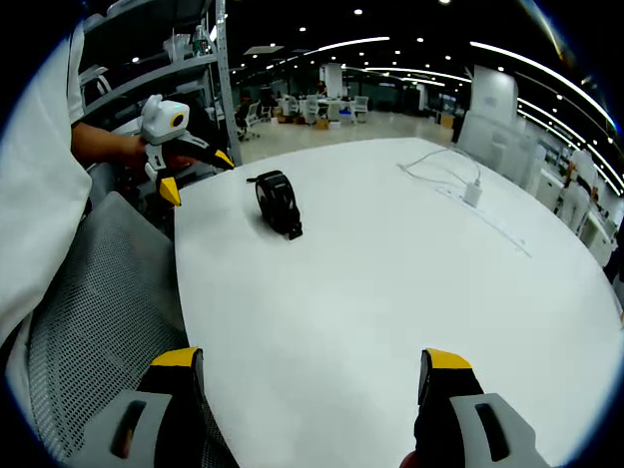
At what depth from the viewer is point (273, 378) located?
0.164 m

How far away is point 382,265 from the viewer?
0.274 meters

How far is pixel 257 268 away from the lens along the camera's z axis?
0.276m

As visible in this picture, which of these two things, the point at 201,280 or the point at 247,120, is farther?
the point at 247,120

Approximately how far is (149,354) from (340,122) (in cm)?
439.3

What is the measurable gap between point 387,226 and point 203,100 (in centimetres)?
157.4

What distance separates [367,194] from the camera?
1.402 ft

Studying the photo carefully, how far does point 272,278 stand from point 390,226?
0.214 meters

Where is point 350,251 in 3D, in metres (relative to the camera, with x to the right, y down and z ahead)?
(0.055, 0.025, 0.296)

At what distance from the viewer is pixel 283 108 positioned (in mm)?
4075

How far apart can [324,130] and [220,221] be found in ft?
12.415

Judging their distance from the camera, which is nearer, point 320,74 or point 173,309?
point 173,309

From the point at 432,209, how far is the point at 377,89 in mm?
5507

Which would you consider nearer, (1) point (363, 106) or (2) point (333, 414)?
(2) point (333, 414)

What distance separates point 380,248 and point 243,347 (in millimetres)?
227

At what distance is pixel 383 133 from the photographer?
3.388m

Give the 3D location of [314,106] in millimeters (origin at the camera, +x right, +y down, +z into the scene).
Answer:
(59, -2453, 3525)

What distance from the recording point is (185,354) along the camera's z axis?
0.270 feet

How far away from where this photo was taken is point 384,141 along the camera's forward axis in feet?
2.648

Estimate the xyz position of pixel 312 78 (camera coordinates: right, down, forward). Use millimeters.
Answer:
(4, -3906, 4245)

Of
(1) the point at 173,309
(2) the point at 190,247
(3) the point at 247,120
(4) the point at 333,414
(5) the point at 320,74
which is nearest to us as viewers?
(4) the point at 333,414

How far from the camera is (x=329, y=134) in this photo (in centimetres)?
332.5

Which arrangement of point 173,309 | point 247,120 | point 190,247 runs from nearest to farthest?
point 173,309, point 190,247, point 247,120
